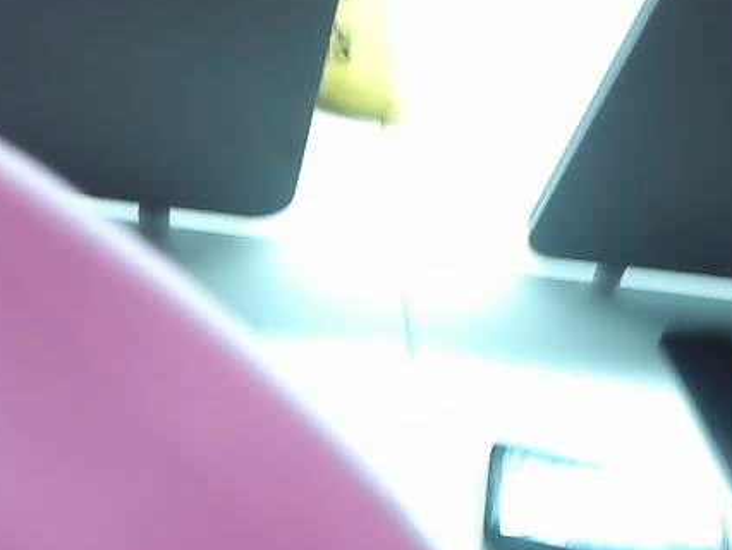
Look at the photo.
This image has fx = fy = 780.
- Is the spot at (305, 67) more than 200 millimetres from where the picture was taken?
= yes
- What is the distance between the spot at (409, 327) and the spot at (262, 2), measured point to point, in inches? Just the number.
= 10.9
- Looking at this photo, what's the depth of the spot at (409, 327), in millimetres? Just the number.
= 643
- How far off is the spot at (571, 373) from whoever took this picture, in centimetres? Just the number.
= 64.9
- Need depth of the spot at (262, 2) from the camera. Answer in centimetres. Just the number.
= 49.3
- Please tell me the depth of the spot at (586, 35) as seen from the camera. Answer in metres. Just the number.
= 1.110
